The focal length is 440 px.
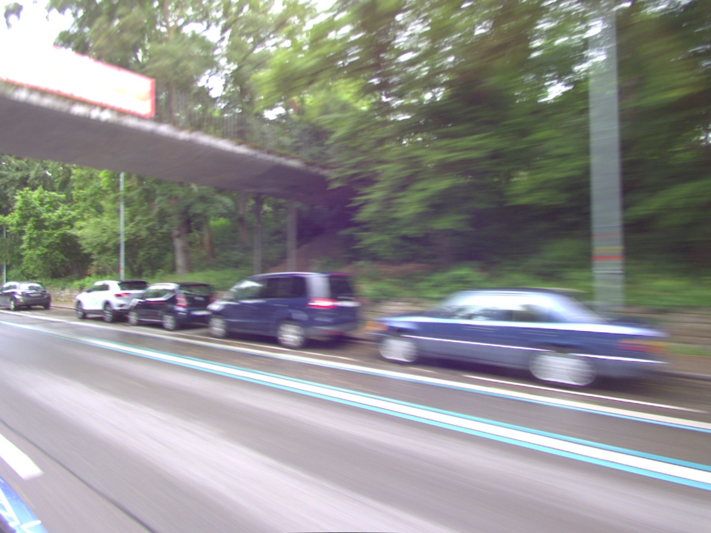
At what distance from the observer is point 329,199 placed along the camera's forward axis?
19535 millimetres

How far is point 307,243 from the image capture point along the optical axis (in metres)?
22.3

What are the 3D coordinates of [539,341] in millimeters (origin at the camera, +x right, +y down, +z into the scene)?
(2719, 1077, 6613)

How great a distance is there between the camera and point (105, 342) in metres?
10.9

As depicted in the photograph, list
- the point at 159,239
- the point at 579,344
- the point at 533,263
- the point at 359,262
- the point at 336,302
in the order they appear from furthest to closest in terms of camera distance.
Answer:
the point at 159,239 > the point at 359,262 > the point at 533,263 > the point at 336,302 > the point at 579,344

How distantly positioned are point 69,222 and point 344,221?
18.0m

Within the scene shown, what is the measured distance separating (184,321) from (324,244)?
915 cm

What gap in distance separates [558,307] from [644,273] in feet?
18.3

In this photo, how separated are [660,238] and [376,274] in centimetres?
832

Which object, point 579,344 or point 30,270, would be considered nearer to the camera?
point 579,344

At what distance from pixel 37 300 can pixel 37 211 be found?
843cm

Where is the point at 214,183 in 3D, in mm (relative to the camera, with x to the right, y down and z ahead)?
(-5065, -2923, 15858)

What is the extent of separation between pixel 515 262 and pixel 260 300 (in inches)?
285

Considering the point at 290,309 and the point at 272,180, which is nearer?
the point at 290,309

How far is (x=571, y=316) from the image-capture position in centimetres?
649

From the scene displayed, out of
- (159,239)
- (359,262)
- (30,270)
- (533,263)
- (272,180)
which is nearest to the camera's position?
(533,263)

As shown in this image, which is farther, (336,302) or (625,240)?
(625,240)

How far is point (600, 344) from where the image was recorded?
614 cm

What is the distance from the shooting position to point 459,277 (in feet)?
40.0

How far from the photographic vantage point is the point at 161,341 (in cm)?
1148

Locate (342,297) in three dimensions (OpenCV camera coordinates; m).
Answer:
(-0.29, 0.67, 9.88)

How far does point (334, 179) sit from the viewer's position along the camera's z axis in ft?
53.0

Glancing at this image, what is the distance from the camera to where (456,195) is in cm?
1167
